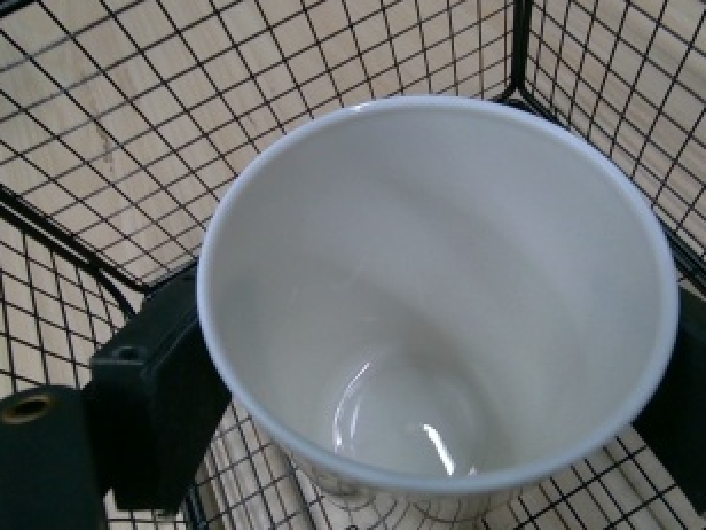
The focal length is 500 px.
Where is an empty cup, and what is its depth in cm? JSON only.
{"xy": [434, 299], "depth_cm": 12.1}
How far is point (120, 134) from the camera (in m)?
0.29
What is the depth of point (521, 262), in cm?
9.7
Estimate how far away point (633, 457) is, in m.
0.16
